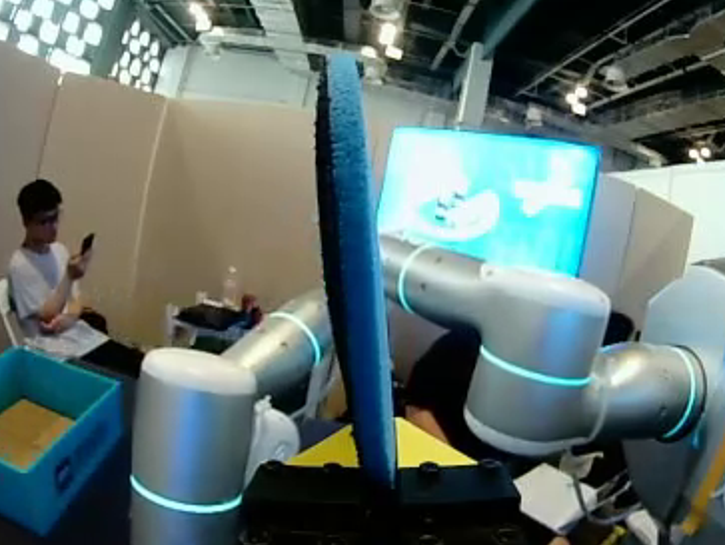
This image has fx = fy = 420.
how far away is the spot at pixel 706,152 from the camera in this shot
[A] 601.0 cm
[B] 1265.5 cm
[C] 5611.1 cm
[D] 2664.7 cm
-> A
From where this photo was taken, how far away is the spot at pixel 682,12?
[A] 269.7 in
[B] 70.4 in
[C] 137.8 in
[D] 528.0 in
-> C
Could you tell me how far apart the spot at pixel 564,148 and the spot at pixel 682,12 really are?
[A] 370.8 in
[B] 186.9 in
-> B
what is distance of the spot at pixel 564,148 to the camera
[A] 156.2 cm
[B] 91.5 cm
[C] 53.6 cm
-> A
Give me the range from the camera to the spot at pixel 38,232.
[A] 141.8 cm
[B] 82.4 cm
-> A
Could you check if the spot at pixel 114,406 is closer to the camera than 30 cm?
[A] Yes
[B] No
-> B
